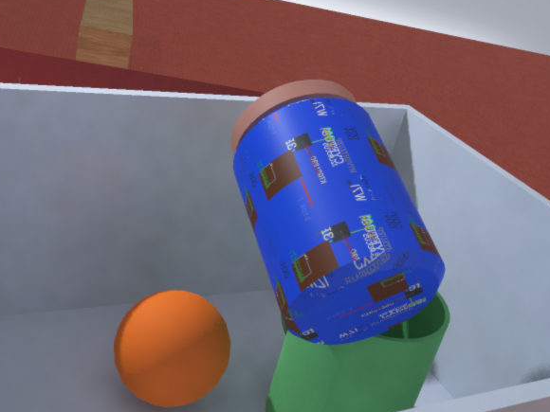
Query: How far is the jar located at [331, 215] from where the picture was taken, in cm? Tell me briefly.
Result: About 34.4 cm from the camera.
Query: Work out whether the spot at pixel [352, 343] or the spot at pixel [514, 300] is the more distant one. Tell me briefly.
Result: My answer is the spot at pixel [514, 300].
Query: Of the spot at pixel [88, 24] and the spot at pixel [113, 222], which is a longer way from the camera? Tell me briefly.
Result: The spot at pixel [88, 24], it's more distant.
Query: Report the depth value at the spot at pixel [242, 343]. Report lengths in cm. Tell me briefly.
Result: About 53.5 cm from the camera.
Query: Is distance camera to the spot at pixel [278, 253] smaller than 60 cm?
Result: Yes.
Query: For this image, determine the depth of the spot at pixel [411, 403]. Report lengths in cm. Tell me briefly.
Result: I'd estimate 44.0 cm.
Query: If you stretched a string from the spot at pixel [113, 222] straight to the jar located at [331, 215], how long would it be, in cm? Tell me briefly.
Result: I get 21.0 cm.
